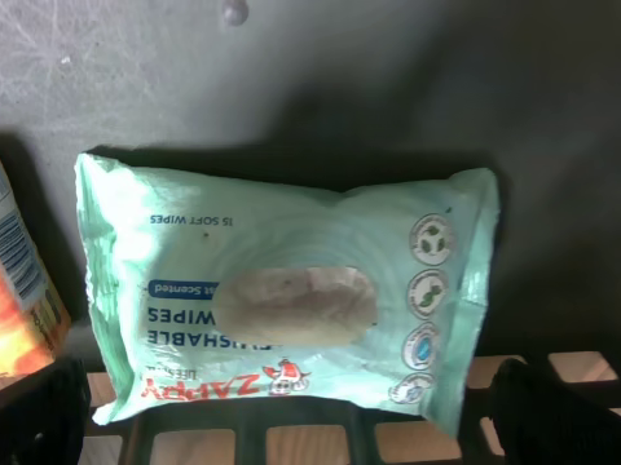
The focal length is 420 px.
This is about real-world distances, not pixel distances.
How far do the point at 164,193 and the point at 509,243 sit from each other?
4.49 inches

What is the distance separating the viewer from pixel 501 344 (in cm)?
16.6

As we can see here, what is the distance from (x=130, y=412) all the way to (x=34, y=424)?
0.040 metres

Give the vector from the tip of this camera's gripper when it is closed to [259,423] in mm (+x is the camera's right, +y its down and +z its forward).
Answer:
(-10, 29, 42)

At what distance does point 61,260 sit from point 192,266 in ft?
0.193

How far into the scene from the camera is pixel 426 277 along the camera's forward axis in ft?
0.393

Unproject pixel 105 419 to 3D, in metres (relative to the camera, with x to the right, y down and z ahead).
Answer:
(-0.060, 0.055, 0.119)

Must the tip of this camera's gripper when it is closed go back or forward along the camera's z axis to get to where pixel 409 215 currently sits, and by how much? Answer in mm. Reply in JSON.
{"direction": "forward", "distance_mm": 22}

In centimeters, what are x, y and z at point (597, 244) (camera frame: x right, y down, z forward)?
(10.0, 0.4, 15.2)

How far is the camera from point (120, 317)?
0.111m

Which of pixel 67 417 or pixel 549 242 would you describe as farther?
pixel 549 242

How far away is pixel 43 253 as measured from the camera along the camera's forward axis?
13.3 centimetres

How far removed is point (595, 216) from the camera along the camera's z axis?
146mm

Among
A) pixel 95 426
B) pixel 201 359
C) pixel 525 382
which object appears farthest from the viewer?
pixel 95 426

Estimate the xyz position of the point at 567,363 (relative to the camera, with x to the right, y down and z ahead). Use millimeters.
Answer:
(96, 49, 162)

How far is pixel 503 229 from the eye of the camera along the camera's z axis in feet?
0.475

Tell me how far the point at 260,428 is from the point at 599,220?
0.437 ft

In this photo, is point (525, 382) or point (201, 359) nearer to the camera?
point (525, 382)

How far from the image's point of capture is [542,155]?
13.2 centimetres

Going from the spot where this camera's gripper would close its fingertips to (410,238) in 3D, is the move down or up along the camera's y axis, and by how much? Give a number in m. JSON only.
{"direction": "up", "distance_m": 0.032}

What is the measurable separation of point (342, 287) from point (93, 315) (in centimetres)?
7.0

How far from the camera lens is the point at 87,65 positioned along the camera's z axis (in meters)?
0.105

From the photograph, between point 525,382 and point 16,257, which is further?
point 16,257

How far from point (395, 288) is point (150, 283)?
66 millimetres

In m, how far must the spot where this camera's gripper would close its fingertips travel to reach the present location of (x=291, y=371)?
0.019

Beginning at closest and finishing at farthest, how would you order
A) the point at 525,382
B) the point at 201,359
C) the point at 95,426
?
the point at 525,382 → the point at 201,359 → the point at 95,426

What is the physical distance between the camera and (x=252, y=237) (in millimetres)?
111
